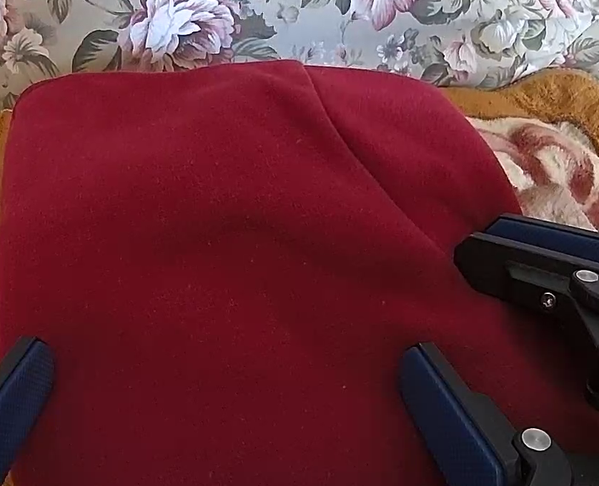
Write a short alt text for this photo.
A dark red piece of fabric lies in front of a floral backdrop, with blue and black gripper fingers at the edges.
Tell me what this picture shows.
It shows a folded dark red cloth laid out on a soft surface with mustard-brown and cream patterned covers, with floral fabric behind it and the blue and black fingers of grippers in view.
depth from camera for the point at 246,4
[mm] No need to be exact. Say it as you would aloud.
two hundred seventy-one millimetres
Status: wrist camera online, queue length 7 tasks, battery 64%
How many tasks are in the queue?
There are 7 tasks in the queue.
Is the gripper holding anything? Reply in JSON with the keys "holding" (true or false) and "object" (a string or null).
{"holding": false, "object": null}
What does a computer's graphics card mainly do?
It mainly processes and produces the images shown on the screen.
